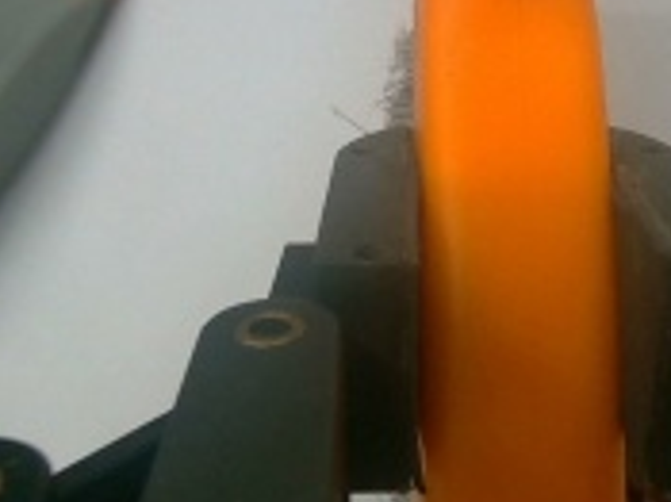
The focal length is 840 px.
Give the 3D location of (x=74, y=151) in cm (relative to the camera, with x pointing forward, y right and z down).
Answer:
(24.3, -7.2, -2.8)

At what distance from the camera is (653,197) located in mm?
81

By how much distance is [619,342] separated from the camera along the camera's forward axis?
0.09 metres

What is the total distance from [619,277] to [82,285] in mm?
171

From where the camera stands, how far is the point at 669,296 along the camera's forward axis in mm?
72

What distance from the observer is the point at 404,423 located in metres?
0.08

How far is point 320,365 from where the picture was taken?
68mm

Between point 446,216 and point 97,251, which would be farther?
point 97,251

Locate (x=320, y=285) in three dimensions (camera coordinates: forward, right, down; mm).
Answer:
(77, -1, 3)

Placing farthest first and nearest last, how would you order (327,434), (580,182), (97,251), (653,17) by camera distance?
(97,251)
(653,17)
(580,182)
(327,434)

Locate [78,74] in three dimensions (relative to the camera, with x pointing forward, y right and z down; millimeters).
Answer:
(249, -73, -51)

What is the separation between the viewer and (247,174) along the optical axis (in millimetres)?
208

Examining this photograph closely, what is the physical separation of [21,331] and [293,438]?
191mm

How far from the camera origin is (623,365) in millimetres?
85

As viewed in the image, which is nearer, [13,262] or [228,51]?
[228,51]

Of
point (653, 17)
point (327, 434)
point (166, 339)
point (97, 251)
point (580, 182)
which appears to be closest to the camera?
point (327, 434)

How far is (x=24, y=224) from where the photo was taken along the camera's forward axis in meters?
0.24

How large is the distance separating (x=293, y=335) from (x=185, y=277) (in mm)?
140

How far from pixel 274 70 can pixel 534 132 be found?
14.2cm

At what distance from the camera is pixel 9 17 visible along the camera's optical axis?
0.27m

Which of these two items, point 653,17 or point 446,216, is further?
point 653,17

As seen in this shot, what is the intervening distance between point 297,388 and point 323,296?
1.3cm
